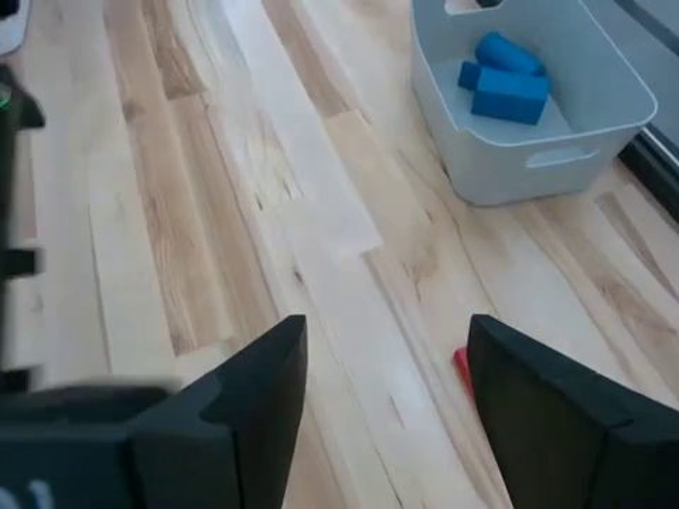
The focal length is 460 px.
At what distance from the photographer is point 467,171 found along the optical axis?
349 millimetres

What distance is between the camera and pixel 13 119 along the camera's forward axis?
0.544ft

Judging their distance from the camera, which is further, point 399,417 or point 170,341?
point 170,341

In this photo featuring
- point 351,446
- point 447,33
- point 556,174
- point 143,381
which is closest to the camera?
point 351,446

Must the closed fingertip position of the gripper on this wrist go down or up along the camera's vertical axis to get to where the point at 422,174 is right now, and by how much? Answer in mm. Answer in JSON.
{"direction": "up", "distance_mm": 88}

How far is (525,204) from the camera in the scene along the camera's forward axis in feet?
1.238

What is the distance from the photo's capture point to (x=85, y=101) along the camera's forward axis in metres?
0.461

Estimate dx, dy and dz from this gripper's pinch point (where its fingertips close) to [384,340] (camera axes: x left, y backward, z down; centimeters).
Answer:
(-2.0, -21.6, 4.1)

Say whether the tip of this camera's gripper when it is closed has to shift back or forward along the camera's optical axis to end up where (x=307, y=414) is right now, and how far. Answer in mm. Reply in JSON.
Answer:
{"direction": "forward", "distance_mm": 193}

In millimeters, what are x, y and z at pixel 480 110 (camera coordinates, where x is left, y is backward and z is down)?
(-129, -419, -131)

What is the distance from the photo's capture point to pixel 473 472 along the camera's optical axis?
28.0 centimetres

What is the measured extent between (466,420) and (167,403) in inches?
10.54

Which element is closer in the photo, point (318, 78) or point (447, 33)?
point (447, 33)

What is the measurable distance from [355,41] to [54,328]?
1.288 ft

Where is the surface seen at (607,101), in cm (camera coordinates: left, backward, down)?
(-21.4, -36.2, -12.2)

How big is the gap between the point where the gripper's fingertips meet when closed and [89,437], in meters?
0.081

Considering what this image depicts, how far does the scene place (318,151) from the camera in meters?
0.415

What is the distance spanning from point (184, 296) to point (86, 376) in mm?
85

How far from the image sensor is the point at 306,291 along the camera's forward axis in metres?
0.346

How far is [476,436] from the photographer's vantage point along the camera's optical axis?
0.290 meters

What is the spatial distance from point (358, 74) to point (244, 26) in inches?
5.97

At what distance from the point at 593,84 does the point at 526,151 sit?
123 millimetres

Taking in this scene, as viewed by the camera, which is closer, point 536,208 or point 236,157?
point 536,208

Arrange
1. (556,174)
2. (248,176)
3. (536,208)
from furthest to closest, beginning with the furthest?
(248,176) > (536,208) > (556,174)

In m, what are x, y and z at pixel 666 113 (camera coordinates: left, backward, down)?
(-1.138, -1.569, -0.489)

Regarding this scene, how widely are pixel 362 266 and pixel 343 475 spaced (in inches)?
5.81

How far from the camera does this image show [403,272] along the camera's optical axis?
0.351 meters
